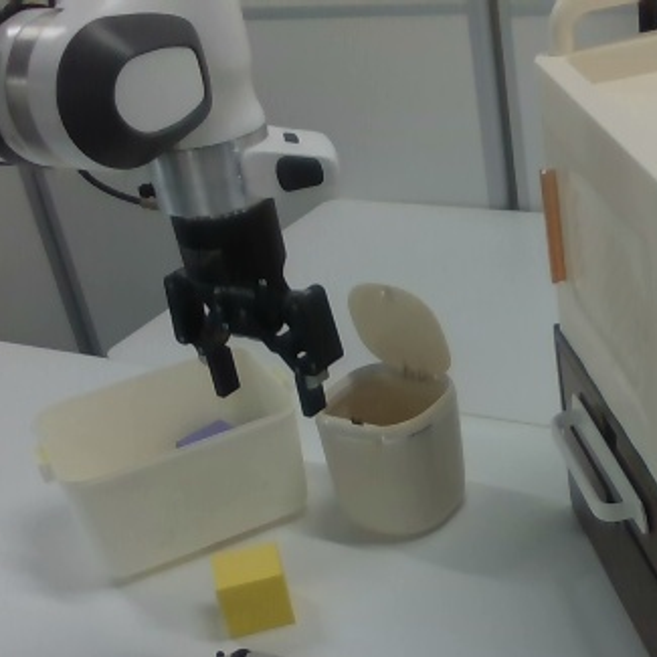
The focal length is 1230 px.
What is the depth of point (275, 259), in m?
0.89
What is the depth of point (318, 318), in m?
0.89
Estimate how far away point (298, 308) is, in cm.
87.6
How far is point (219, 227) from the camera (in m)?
0.86
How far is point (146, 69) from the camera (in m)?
0.73
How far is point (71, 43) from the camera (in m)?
0.71
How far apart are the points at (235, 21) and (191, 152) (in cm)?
9.0
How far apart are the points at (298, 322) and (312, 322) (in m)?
0.01
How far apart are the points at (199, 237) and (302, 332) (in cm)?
9.7
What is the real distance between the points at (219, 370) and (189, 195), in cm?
17.6
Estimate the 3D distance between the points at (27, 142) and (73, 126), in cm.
4.8
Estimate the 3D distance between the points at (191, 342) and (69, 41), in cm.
29.5
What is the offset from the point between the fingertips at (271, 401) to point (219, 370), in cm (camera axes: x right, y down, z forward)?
-4.3, -2.5, 0.6
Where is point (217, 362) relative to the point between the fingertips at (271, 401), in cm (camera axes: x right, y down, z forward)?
-4.4, -3.1, 0.3
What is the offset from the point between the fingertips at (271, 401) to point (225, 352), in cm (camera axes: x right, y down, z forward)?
-3.8, -3.9, 0.8
